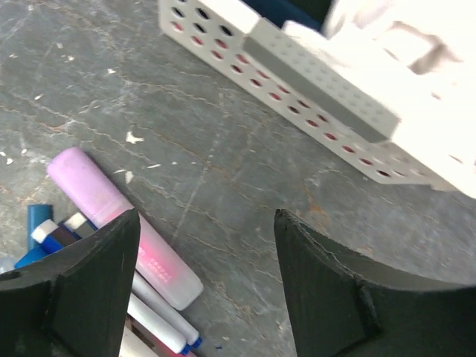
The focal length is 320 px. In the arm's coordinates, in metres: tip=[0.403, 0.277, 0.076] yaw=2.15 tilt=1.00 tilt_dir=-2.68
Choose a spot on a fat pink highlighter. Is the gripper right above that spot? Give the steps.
Fat pink highlighter: at (74, 172)
Spot straight below the gripper: (190, 215)
Error right in the picture: about -0.069 m
Error up in the picture: about 0.024 m
Picture right, in the arm's axes = (cos(yaw), sin(yaw)) = (cos(2.15), sin(2.15)) = (-0.547, 0.837)
Picture up, in the arm's axes = (-sin(yaw), cos(yaw)) = (-0.837, -0.547)
Move = error right * picture right + error up * picture up = -0.069 * (-0.547, 0.837) + 0.024 * (-0.837, -0.547) = (0.018, -0.071) m
Target = tip + move = (0.403, 0.277) + (0.018, -0.071) = (0.421, 0.206) m
Length of the move = sqrt(0.018^2 + (-0.071)^2) = 0.073 m
Lined up (within 0.02 m)? 0.073 >= 0.02, so no
